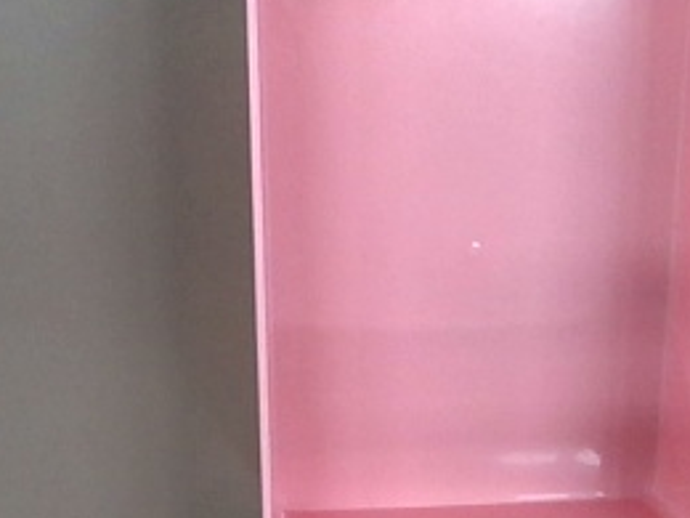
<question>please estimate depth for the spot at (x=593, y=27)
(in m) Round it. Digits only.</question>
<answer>0.56</answer>
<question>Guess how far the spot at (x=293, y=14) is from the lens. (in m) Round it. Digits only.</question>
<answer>0.54</answer>
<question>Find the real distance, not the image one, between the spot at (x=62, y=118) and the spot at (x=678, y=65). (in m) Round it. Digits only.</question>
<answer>0.32</answer>
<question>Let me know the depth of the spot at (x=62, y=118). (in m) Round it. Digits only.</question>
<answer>0.53</answer>
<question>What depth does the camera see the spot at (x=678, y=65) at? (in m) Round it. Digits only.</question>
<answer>0.57</answer>
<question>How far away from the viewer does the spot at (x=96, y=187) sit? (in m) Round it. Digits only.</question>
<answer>0.54</answer>
